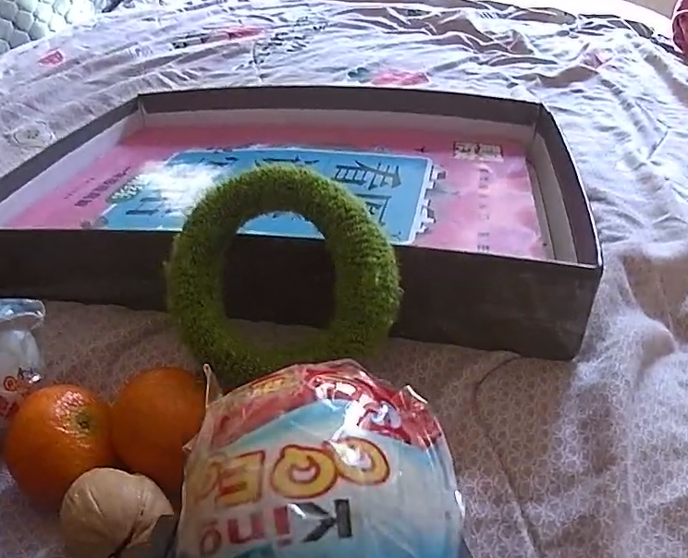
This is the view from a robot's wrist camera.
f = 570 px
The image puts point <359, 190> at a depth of 0.296 meters.
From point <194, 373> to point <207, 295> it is 0.025 meters.
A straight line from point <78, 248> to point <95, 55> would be 0.526 meters long.
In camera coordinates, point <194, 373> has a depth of 0.165 meters.
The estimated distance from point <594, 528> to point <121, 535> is 0.122 meters.
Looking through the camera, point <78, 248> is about 0.211 meters away.
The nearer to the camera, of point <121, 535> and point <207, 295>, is point <121, 535>.
